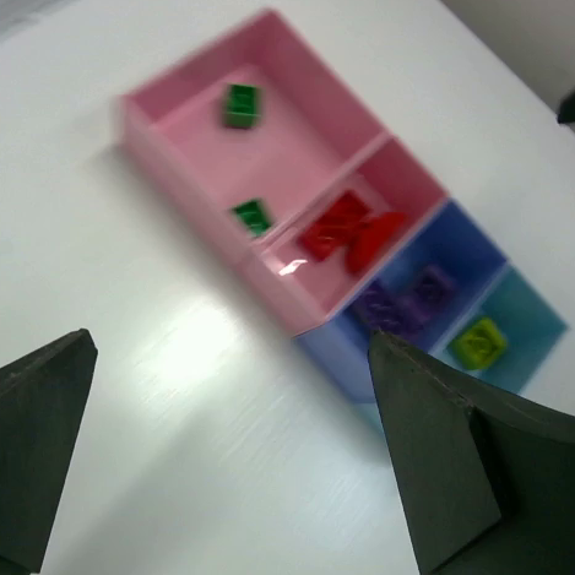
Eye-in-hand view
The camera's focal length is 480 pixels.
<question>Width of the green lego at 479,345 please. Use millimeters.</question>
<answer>roughly 45 mm</answer>
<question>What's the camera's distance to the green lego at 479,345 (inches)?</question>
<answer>roughly 17.1 in</answer>
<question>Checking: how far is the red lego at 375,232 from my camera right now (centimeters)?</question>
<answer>roughly 42.5 cm</answer>
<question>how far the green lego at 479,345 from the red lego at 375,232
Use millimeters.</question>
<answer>roughly 141 mm</answer>
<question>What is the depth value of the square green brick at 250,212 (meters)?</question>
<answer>roughly 0.417 m</answer>
